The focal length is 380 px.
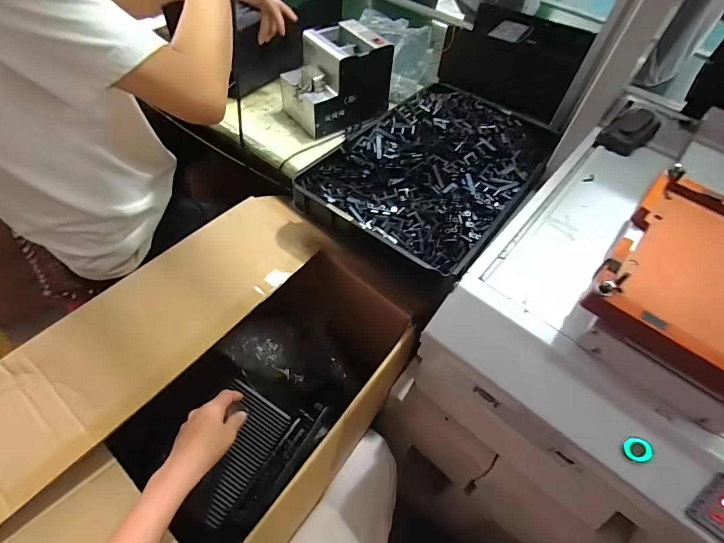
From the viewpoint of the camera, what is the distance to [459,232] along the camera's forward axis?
55.9 cm

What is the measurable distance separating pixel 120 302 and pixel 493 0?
1259 mm

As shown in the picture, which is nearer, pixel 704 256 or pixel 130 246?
pixel 704 256

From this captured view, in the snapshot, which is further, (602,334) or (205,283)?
(205,283)

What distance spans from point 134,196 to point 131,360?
15.92 inches

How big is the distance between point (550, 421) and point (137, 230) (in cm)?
78.0

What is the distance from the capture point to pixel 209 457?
0.452 metres

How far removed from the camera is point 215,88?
1.831 ft

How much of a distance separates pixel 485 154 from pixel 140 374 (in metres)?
0.617

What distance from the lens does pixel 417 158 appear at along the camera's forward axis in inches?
24.94

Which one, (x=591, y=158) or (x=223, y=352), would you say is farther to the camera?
(x=223, y=352)

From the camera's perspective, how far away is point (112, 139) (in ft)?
2.244

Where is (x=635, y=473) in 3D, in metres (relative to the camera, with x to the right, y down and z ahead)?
(0.224, 0.166, 0.312)

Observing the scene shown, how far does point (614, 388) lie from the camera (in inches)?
12.82

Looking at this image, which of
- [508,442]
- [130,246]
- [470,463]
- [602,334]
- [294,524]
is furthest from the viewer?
[130,246]

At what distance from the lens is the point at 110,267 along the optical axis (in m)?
0.782

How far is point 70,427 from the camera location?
460 millimetres

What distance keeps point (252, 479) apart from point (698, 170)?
762 millimetres

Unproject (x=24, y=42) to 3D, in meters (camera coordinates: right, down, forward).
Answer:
(-0.399, -0.271, 0.448)

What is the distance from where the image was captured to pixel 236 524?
0.557 m

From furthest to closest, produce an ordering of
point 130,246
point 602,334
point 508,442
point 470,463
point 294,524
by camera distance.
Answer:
1. point 130,246
2. point 470,463
3. point 508,442
4. point 294,524
5. point 602,334

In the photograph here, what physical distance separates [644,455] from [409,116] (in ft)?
1.895

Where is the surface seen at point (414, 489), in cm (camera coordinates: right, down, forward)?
(12.1, 50.5, 87.8)
